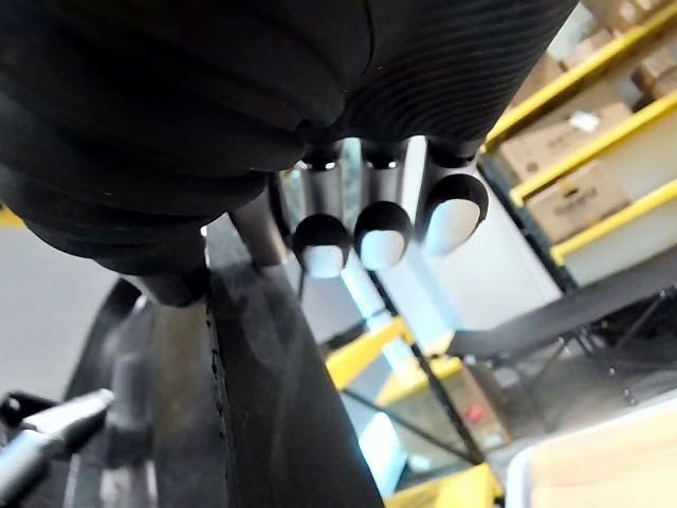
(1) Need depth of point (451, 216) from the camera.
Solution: About 11.1 cm
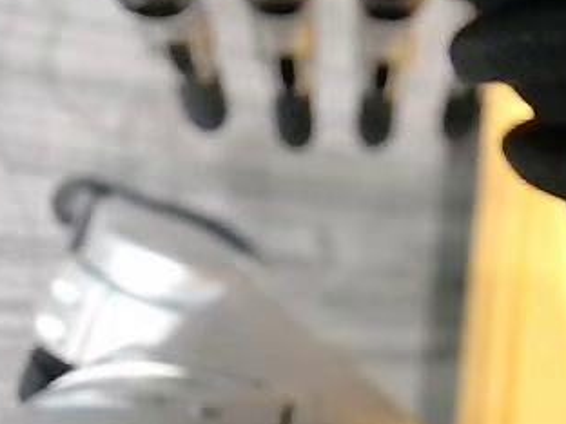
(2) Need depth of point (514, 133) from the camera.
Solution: About 7.0 cm
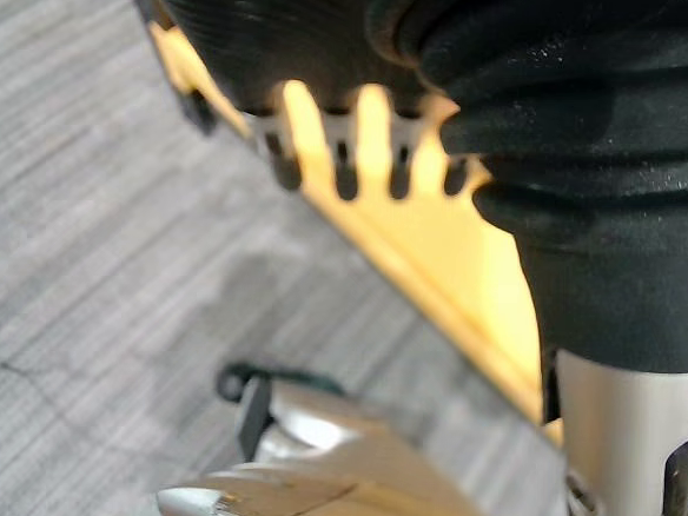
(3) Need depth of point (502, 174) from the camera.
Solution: About 6.9 cm
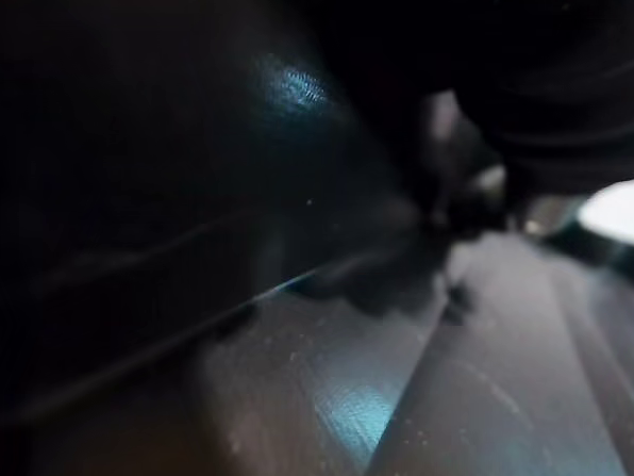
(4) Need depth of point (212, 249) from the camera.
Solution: About 8.8 cm
